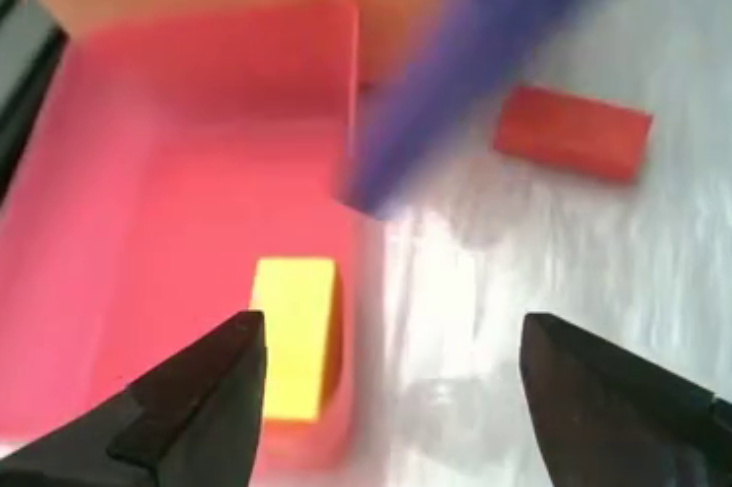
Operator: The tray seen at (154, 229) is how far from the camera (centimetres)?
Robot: 29.3 cm.
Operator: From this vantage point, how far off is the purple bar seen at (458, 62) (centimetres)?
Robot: Looks like 11.5 cm.
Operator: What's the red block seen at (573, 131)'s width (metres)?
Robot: About 0.034 m, judging by the image.
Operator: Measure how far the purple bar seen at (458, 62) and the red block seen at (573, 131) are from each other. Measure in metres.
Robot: They're about 0.175 m apart.
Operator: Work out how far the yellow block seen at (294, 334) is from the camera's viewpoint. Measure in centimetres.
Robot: I'd estimate 19.4 cm.
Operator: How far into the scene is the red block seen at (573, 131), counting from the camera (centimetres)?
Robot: Its depth is about 26.8 cm.
